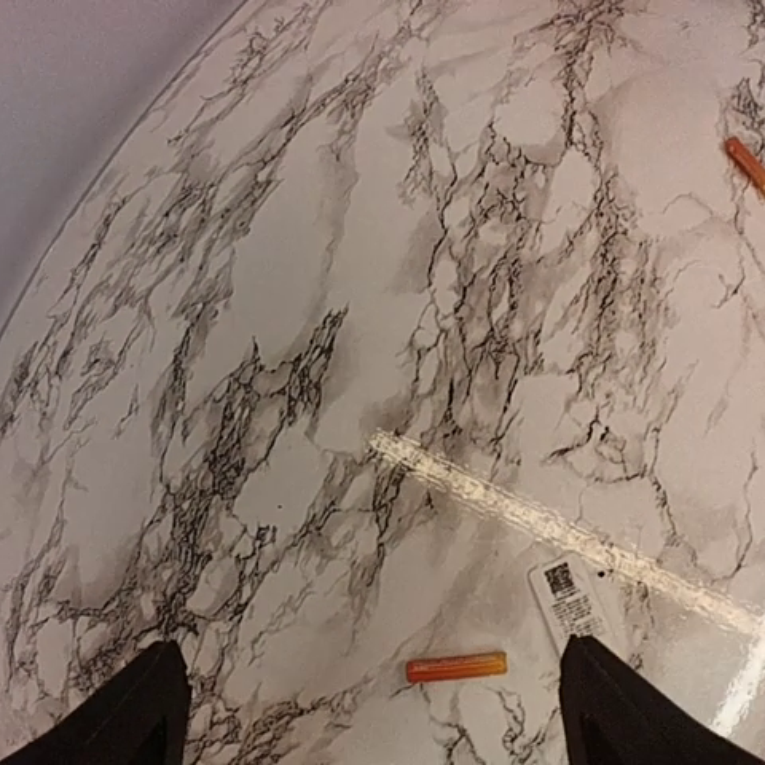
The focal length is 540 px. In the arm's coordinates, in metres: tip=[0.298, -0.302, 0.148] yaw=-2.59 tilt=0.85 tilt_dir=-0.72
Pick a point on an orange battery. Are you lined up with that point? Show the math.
Orange battery: pixel (458, 668)
Going straight down, the gripper lands at: (478, 627)
Error right in the image ≈ -0.008 m
Error up in the image ≈ -0.017 m
Image right, in the arm's axes = (cos(yaw), sin(yaw)) = (cos(-2.59), sin(-2.59)) = (-0.852, -0.524)
Image up, in the arm's axes = (-sin(yaw), cos(yaw)) = (0.524, -0.852)
Move = error right * image right + error up * image up = -0.008 * (-0.852, -0.524) + (-0.017) * (0.524, -0.852) = (-0.002, 0.019) m
Target = tip + move = (0.298, -0.302) + (-0.002, 0.019) = (0.296, -0.283) m
Distance to move = sqrt((-0.002)^2 + 0.019^2) = 0.019 m
Lined up (within 0.02 m)? 0.019 < 0.02, so yes
